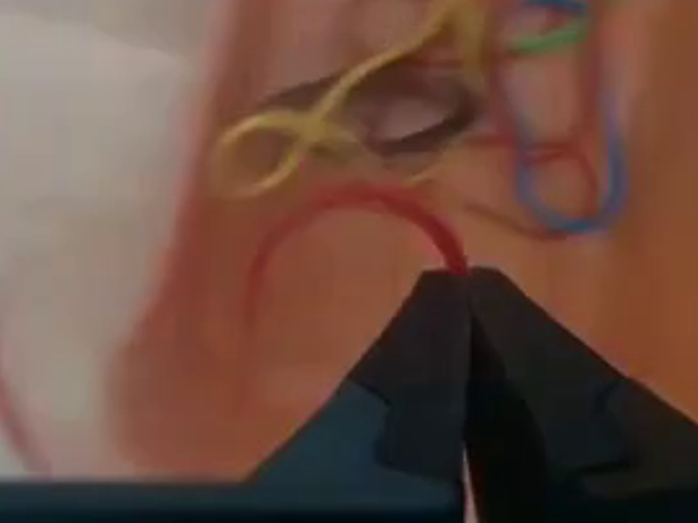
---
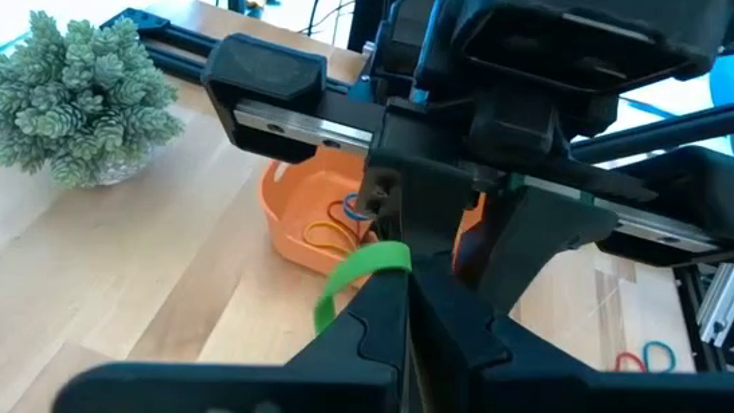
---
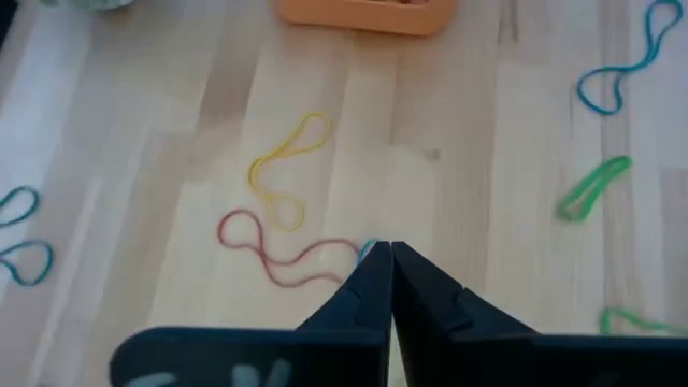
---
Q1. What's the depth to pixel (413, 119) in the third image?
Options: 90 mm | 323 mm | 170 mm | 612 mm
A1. 323 mm

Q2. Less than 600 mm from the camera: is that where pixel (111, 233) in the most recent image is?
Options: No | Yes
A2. Yes

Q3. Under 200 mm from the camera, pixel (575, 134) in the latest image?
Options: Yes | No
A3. No

